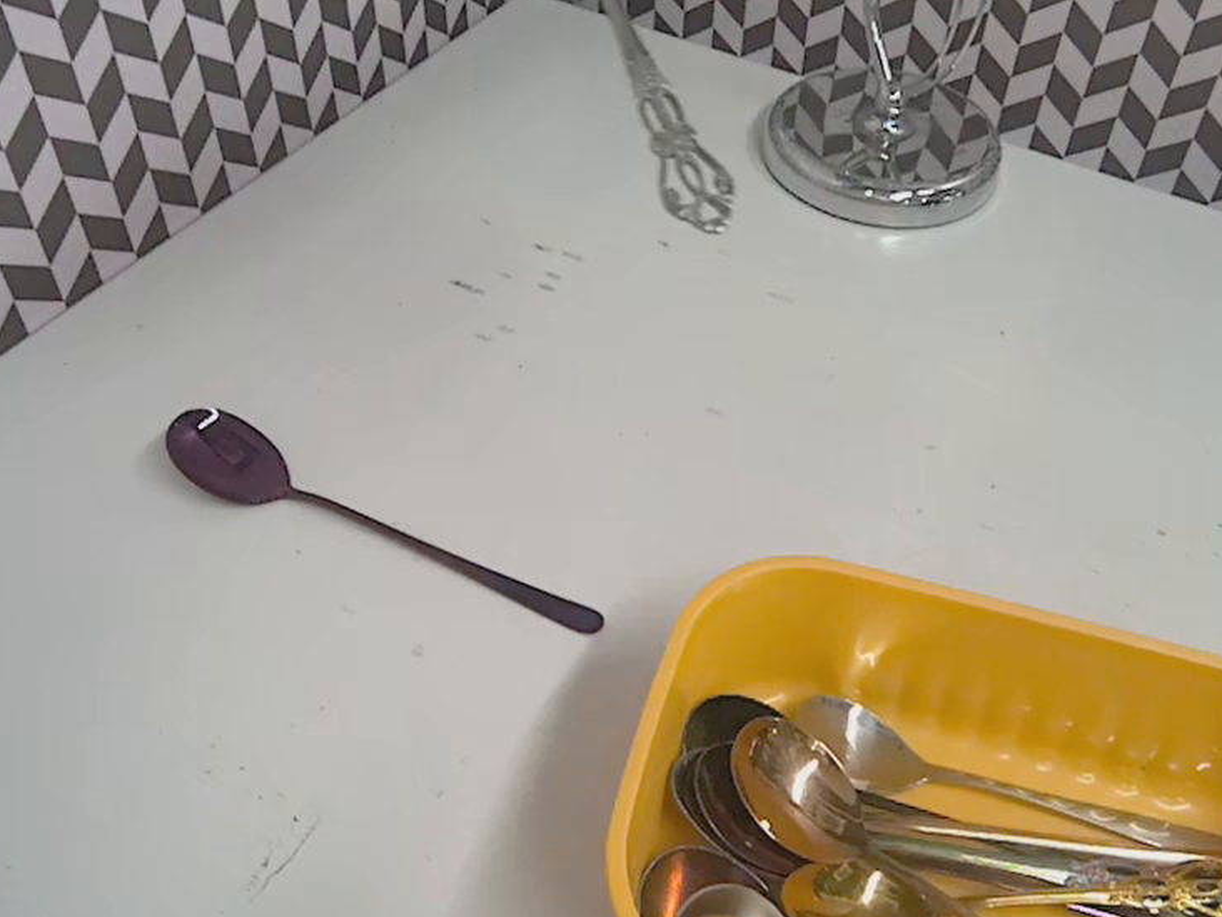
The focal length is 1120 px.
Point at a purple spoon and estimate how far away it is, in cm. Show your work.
Position in the image: (234, 465)
Edge pixels: (169, 427), (579, 632)
Span in pixels = sqrt((579 - 169)**2 + (632 - 427)**2) = 458 px
Real span ~ 20.7 cm
Depth = focal length * real span / span in pixels = 1120 * 20.7 / 458 = 50.6 cm
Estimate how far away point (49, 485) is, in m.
0.508
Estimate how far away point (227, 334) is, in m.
0.577
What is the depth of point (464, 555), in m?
0.479
